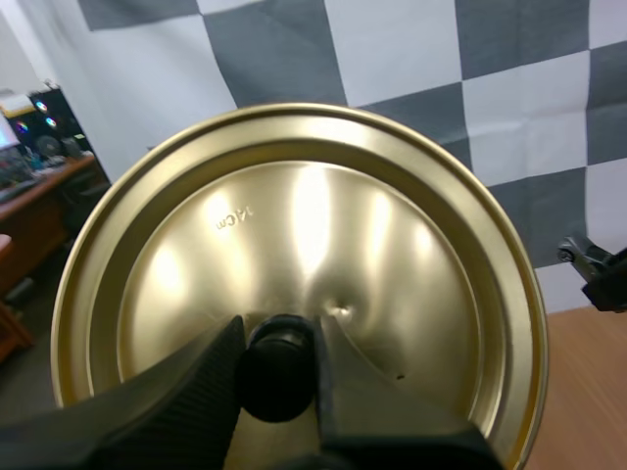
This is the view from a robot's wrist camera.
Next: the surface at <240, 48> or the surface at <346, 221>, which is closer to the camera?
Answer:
The surface at <346, 221>.
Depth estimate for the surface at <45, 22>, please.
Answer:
40.5 cm.
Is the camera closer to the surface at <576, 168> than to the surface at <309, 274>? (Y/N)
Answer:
N.
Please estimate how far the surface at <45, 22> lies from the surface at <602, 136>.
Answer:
65.5 cm.
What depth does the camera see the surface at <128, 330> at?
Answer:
15.1 cm.
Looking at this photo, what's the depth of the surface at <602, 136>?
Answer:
46.8 cm.
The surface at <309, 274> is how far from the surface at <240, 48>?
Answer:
35.9 cm.
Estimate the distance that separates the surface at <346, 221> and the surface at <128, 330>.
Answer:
9.7 cm.
